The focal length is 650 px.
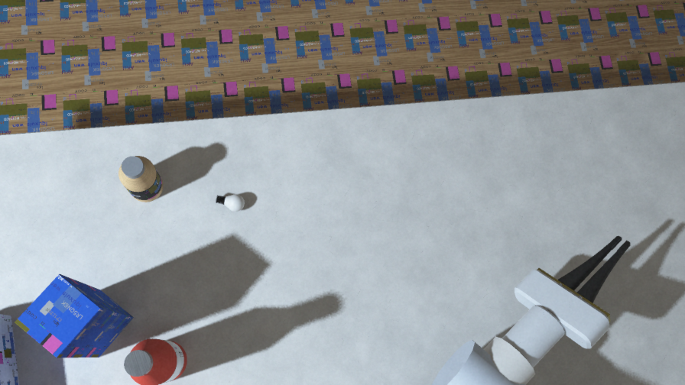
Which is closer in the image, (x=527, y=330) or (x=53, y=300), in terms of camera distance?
(x=53, y=300)

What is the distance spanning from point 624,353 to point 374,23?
1424 mm

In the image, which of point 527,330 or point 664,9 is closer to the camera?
point 527,330

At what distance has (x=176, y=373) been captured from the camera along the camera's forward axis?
90.6 centimetres

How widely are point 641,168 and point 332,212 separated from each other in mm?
551

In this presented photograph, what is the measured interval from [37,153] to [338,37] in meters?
1.285

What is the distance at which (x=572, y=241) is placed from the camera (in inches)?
43.06

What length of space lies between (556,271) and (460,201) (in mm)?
195

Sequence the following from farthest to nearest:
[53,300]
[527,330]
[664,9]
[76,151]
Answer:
[664,9]
[76,151]
[527,330]
[53,300]

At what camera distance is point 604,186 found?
112.4cm

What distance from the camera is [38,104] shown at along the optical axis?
1.969m

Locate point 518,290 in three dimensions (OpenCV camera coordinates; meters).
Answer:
(0.262, 0.146, 0.968)

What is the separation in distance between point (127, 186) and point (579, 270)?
26.64 inches

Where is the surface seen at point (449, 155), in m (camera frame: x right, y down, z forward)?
(0.183, -0.063, 1.106)

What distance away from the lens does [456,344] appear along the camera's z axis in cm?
102.9

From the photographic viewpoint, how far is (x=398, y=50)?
2150 millimetres

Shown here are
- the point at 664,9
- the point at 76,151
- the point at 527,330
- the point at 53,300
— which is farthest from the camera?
the point at 664,9

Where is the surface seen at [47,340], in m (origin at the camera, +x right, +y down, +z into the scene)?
(-0.350, 0.175, 0.771)

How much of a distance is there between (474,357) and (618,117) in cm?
55.1

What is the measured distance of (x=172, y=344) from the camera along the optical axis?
0.890 m

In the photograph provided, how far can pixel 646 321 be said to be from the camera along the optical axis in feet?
3.526

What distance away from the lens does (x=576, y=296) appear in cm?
93.1
